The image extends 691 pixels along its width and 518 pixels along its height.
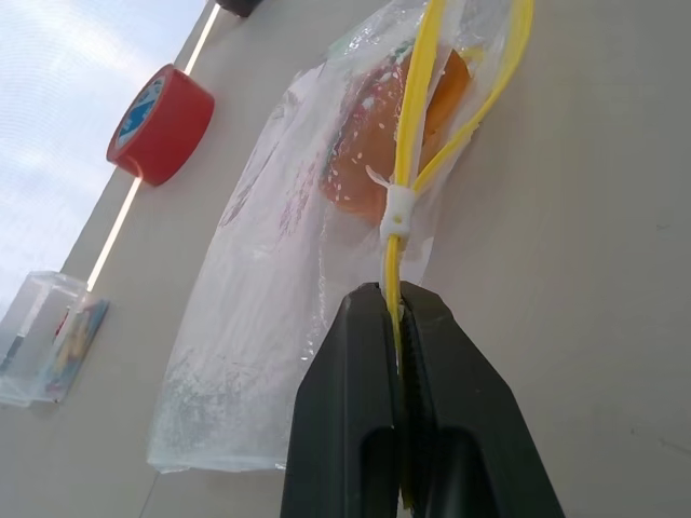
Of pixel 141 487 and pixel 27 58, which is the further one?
pixel 27 58

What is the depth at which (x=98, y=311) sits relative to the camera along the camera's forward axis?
0.341m

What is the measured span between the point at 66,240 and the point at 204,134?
0.418m

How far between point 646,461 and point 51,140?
2.551 ft

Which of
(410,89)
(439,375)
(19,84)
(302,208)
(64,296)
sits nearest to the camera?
(439,375)

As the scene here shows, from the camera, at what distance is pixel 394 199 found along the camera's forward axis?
9.3cm

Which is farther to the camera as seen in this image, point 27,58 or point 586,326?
point 27,58

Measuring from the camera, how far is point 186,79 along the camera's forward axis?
390 millimetres

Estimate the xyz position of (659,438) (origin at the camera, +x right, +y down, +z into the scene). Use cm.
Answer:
(6.8, 3.8, 9.1)

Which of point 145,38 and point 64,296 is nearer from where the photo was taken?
point 64,296

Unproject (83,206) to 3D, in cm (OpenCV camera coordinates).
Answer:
(-41.3, -8.8, 67.0)

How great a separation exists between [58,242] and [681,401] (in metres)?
0.766

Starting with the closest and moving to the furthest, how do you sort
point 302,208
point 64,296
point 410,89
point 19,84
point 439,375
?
point 439,375
point 410,89
point 302,208
point 64,296
point 19,84

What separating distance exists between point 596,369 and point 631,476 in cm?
2.3

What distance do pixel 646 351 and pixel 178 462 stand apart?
0.573ft

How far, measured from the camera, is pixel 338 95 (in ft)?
0.651

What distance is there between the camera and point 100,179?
0.681 metres

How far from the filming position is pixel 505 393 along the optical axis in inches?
2.50

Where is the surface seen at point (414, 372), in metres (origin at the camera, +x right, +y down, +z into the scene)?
(0.011, 0.018, 0.068)

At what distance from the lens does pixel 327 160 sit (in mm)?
178

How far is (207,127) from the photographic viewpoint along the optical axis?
38.9 cm

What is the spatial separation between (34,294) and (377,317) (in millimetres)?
395

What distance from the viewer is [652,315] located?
10.1 centimetres
